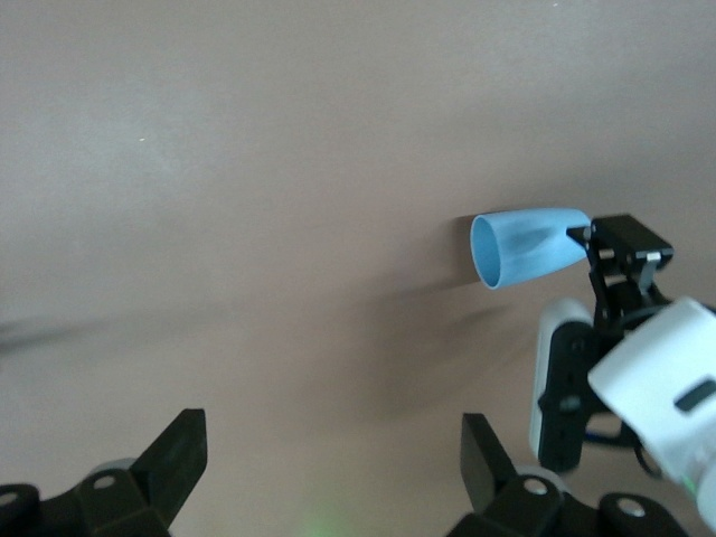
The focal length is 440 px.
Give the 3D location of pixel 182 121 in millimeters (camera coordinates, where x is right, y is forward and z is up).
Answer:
(-179, 433, 153)

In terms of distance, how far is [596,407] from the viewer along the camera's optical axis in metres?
0.29

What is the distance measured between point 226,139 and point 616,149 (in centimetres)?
41.1

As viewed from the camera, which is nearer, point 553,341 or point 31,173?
point 553,341

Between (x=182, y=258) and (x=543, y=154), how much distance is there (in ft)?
1.33

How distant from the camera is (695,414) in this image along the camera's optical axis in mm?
226

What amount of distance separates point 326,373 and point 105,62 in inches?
15.82

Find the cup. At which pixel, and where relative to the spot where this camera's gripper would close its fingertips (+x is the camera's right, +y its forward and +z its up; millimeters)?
(526, 250), offset (172, 261, 85)

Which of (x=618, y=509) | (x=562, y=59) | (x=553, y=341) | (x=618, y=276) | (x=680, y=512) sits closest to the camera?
(x=618, y=509)

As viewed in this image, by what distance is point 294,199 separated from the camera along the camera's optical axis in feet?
1.52

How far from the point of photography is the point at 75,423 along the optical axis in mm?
544

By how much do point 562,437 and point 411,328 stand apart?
23.6 centimetres

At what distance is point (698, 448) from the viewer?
0.743 feet

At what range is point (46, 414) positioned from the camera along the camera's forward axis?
0.54 meters

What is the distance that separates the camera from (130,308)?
0.50 metres

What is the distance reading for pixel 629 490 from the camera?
61.7 cm

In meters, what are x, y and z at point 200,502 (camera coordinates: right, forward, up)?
(-0.222, 0.594, -0.317)
